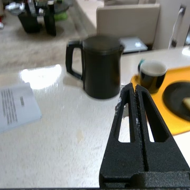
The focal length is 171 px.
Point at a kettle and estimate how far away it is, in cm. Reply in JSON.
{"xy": [102, 67], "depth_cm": 51.7}
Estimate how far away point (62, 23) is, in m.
3.47
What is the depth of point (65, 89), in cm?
63.7
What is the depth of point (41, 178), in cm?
39.9
